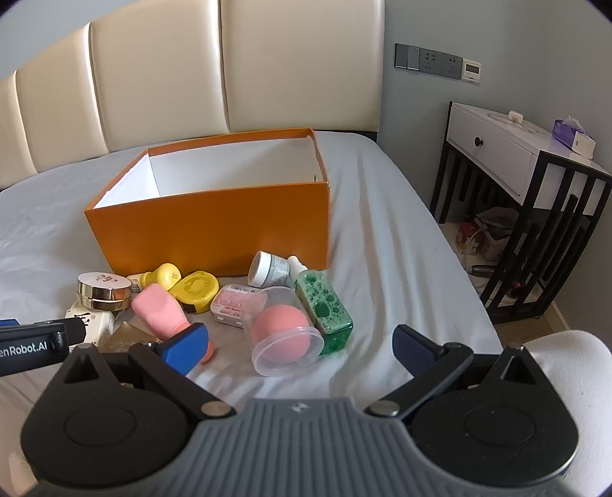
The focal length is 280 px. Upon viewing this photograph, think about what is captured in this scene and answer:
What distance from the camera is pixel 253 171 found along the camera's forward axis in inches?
19.22

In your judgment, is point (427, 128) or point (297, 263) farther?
point (427, 128)

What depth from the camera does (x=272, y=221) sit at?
305 millimetres

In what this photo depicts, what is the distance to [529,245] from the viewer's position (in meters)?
0.603

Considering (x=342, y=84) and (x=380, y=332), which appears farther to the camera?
(x=342, y=84)

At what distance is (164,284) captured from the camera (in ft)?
1.013

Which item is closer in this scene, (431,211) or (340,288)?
(340,288)

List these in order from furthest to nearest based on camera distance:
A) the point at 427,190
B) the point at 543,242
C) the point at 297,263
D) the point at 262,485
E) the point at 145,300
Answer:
the point at 427,190
the point at 543,242
the point at 297,263
the point at 145,300
the point at 262,485

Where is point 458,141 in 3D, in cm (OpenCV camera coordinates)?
(52.8, -38.8, 80.8)

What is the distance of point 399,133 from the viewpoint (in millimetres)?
917

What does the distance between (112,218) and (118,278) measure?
0.259 ft

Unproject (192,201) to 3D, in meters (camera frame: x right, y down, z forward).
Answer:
(-0.114, -0.057, 0.281)

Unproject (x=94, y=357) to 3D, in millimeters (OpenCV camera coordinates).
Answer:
(-64, 32, 68)

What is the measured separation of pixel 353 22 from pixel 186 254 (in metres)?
0.771

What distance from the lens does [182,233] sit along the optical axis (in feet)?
1.004

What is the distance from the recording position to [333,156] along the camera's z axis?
648mm

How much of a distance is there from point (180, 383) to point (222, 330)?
23.6 cm

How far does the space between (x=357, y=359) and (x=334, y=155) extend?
51.9 cm

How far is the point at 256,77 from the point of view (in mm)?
713

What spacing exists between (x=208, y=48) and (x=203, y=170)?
1.618 ft

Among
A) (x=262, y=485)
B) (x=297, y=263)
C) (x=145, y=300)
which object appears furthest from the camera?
(x=297, y=263)

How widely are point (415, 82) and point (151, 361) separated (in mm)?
1051

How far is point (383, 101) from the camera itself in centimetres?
84.1
